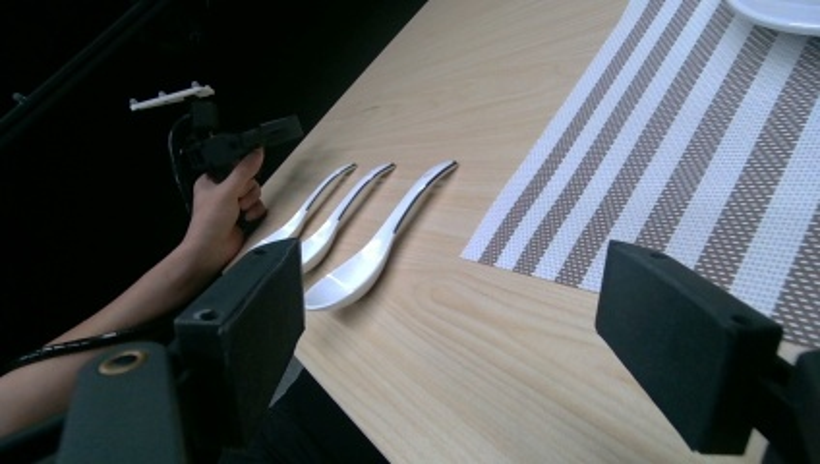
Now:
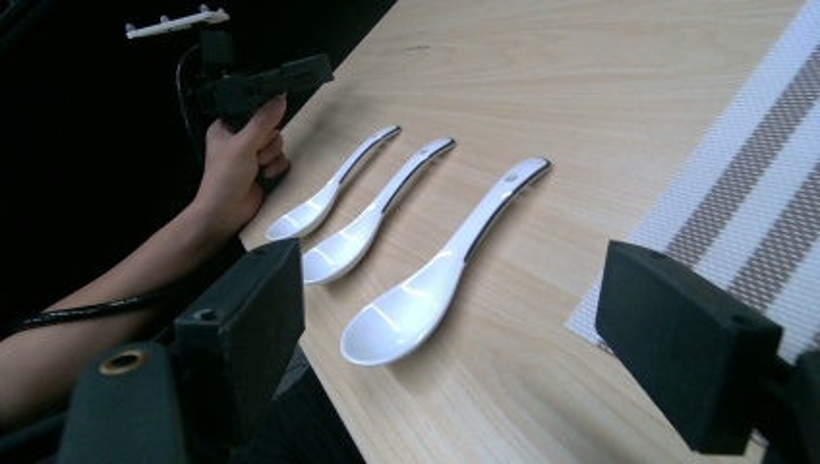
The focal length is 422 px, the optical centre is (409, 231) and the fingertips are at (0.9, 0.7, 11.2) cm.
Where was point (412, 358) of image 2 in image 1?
[357, 306]
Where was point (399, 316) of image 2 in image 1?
[347, 278]
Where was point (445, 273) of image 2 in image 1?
[381, 244]
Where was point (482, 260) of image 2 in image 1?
[409, 234]
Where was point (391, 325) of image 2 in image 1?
[341, 285]
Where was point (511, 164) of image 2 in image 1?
[429, 168]
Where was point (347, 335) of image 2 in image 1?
[308, 294]
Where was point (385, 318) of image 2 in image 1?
[337, 281]
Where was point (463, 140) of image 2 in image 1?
[400, 163]
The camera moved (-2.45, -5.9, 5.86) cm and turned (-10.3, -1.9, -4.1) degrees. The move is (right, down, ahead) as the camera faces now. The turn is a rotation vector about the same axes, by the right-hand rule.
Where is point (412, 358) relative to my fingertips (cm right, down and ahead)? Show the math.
Same point in image 1: (357, 306)
Lens distortion: small
Without the rotation = (357, 306) rotated by (10.3, 1.9, 4.1) degrees = (369, 226)
Disparity in y = 226 - 358 = -132 px
Pixels from centre = 226 - 231 = -5 px
Depth = (focal length * move down - pixels from centre * move ahead) / disparity = (422 * (-5.9) - (-5) * 5.86) / (-132) = (-2489.8 - (-29.3)) / (-132) = -2460.5 / (-132) = 18.6 cm
Right of the camera = (x - centre x) * depth / focal length = (412 - 409) * 18.6 / 422 = 0.1 cm
Down from the camera = (y - centre y) * depth / focal length = (358 - 231) * 18.6 / 422 = 5.6 cm
Offset = (right, down, depth) - fingertips = (0.1, 5.6, 18.6) - (0.9, 0.7, 11.2) = (-0.8, 4.9, 7.4) cm
Would the fingertips close on that exact spot? no
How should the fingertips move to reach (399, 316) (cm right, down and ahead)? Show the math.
Same point in image 1: (347, 278)
Lens distortion: small
Without the rotation = (347, 278) rotated by (10.3, 1.9, 4.1) degrees = (361, 198)
Disparity in y = 198 - 316 = -118 px
Pixels from centre = 198 - 231 = -33 px
Depth = (focal length * move down - pixels from centre * move ahead) / disparity = (422 * (-5.9) - (-33) * 5.86) / (-118) = (-2489.8 - (-193.38)) / (-118) = -2296.42 / (-118) = 19.5 cm
Right of the camera = (x - centre x) * depth / focal length = (399 - 409) * 19.5 / 422 = -0.5 cm
Down from the camera = (y - centre y) * depth / focal length = (316 - 231) * 19.5 / 422 = 3.9 cm
Offset = (right, down, depth) - fingertips = (-0.5, 3.9, 19.5) - (0.9, 0.7, 11.2) = (-1.4, 3.2, 8.3) cm
Would the fingertips close on that exact spot? no
